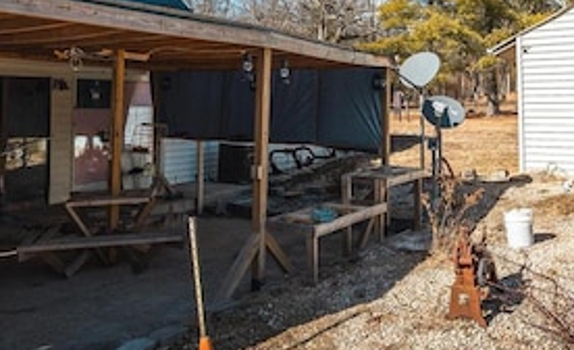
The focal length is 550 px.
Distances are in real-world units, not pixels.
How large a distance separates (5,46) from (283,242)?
14.6ft

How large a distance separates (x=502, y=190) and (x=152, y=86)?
22.7 ft

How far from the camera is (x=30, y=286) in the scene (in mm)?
6573

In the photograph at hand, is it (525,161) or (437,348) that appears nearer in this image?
(437,348)

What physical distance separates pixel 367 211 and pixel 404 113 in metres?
18.8

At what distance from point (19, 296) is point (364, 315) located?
3524 millimetres

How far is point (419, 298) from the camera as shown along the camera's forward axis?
5342 mm

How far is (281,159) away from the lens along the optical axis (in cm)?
1371

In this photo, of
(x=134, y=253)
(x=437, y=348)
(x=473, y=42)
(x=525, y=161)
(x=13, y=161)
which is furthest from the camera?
(x=473, y=42)

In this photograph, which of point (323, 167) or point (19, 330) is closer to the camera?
point (19, 330)

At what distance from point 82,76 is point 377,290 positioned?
7.20 meters

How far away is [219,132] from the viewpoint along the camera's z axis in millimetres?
9851

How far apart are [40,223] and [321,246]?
4183 mm

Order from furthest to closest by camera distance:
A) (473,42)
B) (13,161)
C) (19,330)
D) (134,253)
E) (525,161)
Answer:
1. (473,42)
2. (525,161)
3. (13,161)
4. (134,253)
5. (19,330)

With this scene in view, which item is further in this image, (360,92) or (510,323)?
(360,92)

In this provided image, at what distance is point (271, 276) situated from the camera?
258 inches

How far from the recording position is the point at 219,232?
882 cm

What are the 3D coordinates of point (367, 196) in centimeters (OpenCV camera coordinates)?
(142, 34, 940)

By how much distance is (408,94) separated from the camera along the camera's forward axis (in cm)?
2586

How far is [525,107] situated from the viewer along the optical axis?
11.4 meters

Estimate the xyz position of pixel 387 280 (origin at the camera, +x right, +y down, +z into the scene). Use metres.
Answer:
(1.12, 1.09, 6.02)

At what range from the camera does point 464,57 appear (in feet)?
60.3

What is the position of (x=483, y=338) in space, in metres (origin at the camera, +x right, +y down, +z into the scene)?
(1.57, 1.26, 4.39)
